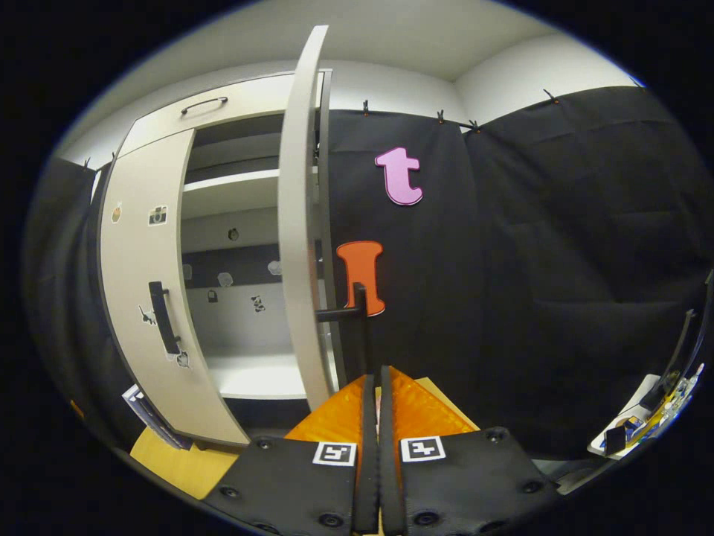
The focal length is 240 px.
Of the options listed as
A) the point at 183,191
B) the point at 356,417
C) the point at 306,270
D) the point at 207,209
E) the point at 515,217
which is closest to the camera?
the point at 356,417

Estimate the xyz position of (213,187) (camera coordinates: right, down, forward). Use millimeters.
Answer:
(-247, -156, 329)

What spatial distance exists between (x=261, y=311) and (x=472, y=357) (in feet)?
3.19

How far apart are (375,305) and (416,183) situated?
60.0cm

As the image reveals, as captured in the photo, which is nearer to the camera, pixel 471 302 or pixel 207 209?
pixel 207 209

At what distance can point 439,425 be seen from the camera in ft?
0.24

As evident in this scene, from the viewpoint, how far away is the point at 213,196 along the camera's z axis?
1.265 ft

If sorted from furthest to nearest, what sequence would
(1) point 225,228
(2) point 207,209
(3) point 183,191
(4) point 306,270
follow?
(1) point 225,228
(2) point 207,209
(3) point 183,191
(4) point 306,270

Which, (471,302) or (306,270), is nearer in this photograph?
(306,270)

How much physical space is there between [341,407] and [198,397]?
1.274 ft

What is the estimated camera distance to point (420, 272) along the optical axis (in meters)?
0.94

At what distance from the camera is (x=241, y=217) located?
0.61m

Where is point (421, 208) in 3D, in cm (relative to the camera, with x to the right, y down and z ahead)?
(26.3, -27.9, 92.9)

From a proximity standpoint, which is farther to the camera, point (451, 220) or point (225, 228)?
point (451, 220)

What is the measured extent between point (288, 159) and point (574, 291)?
37.38 inches

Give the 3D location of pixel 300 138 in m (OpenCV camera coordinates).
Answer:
(-0.035, -0.087, 0.118)

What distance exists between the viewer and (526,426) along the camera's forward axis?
646mm

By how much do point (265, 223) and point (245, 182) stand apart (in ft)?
0.97

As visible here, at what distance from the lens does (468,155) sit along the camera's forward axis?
1.02 meters

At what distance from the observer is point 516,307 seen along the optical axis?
0.83 meters

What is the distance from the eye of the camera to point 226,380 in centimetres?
39.9

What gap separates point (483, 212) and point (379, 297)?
0.67m

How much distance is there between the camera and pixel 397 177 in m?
0.90
